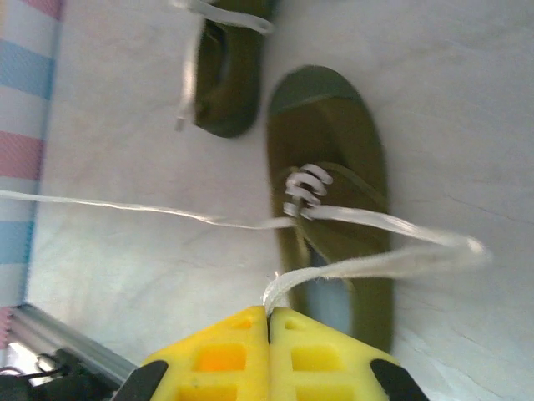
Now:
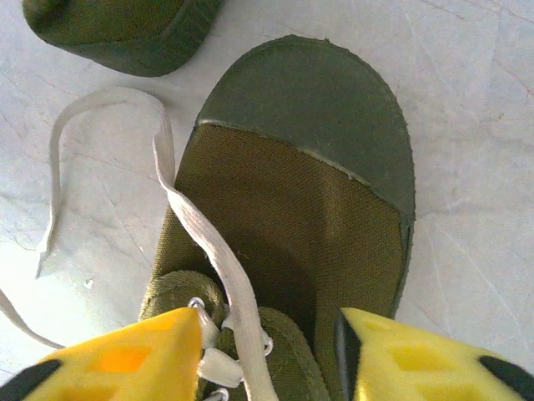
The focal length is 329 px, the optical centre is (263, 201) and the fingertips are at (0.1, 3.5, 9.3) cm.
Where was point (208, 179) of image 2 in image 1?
[277, 140]
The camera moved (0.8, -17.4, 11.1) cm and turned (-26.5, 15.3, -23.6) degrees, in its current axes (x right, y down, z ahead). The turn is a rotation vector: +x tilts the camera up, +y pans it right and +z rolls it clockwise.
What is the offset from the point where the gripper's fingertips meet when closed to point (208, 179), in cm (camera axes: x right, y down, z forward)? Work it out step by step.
Same point in image 1: (277, 140)
Lens distortion: small
Without the rotation = (277, 140) rotated by (26.5, -15.3, 23.6) degrees = (248, -51)
Parallax in y = -51 − 179 = -230 px
Pixels from centre = -51 − 201 = -252 px
Depth = (focal length × move down − pixels from centre × move ahead) / parallax = (329 × (-17.4) − (-252) × 11.1) / (-230) = (-5724.6 − (-2797.2)) / (-230) = -2927.4 / (-230) = 12.7 cm
Right of the camera = (x − centre x) × depth / focal length = (208 − 263) × 12.7 / 329 = -2.1 cm
Down from the camera = (y − centre y) × depth / focal length = (179 − 201) × 12.7 / 329 = -0.8 cm
Offset = (right, down, depth) − fingertips = (-2.1, -0.8, 12.7) − (0.1, 3.5, 9.3) = (-2.2, -4.3, 3.4) cm
Between the fingers? no
